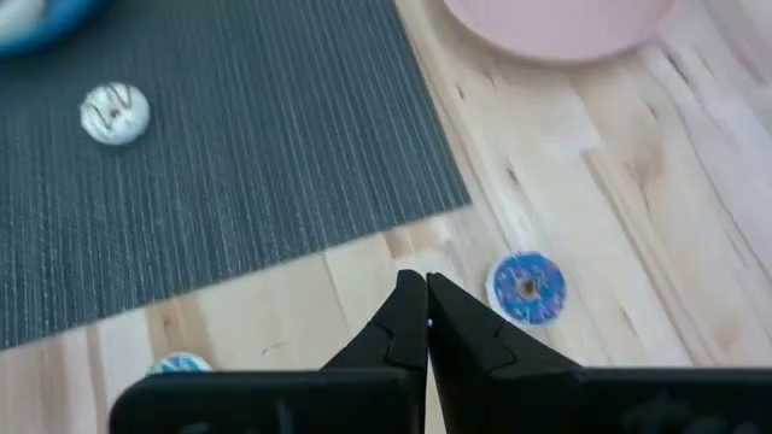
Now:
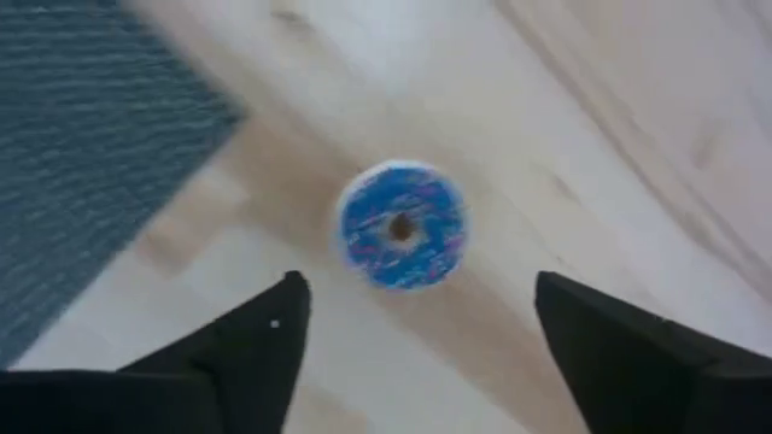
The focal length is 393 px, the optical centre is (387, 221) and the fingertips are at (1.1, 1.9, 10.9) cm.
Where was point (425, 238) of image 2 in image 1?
[539, 296]
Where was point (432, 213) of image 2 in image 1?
[547, 284]
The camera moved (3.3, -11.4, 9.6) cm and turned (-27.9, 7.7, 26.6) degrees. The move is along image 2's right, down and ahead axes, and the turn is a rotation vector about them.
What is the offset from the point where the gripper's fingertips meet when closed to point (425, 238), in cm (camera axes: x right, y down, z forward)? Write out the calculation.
Same point in image 1: (539, 296)
Lens distortion: small
With the camera's turn undone = (539, 296) rotated by (27.9, -7.7, -26.6) degrees = (462, 40)
Disparity in y = 40 - 238 = -198 px
Pixels from centre = 40 - 221 = -181 px
Depth = (focal length * move down - pixels from centre * move ahead) / disparity = (393 * (-11.4) - (-181) * 9.6) / (-198) = (-4480.2 - (-1737.6)) / (-198) = -2742.6 / (-198) = 13.9 cm
Right of the camera = (x - centre x) * depth / focal length = (425 - 387) * 13.9 / 393 = 1.3 cm
Down from the camera = (y - centre y) * depth / focal length = (238 - 221) * 13.9 / 393 = 0.6 cm
Offset = (right, down, depth) - fingertips = (1.3, 0.6, 13.9) - (1.1, 1.9, 10.9) = (0.2, -1.3, 3.0) cm
Is that point where the fingertips would close? no
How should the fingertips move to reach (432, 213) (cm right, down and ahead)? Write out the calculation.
Same point in image 1: (547, 284)
Lens distortion: small
With the camera's turn undone = (547, 284) rotated by (27.9, -7.7, -26.6) degrees = (466, 24)
Disparity in y = 24 - 213 = -189 px
Pixels from centre = 24 - 221 = -197 px
Depth = (focal length * move down - pixels from centre * move ahead) / disparity = (393 * (-11.4) - (-197) * 9.6) / (-189) = (-4480.2 - (-1891.2)) / (-189) = -2589 / (-189) = 13.7 cm
Right of the camera = (x - centre x) * depth / focal length = (432 - 387) * 13.7 / 393 = 1.6 cm
Down from the camera = (y - centre y) * depth / focal length = (213 - 221) * 13.7 / 393 = -0.3 cm
Offset = (right, down, depth) - fingertips = (1.6, -0.3, 13.7) - (1.1, 1.9, 10.9) = (0.5, -2.2, 2.8) cm
Is that point where the fingertips would close? no
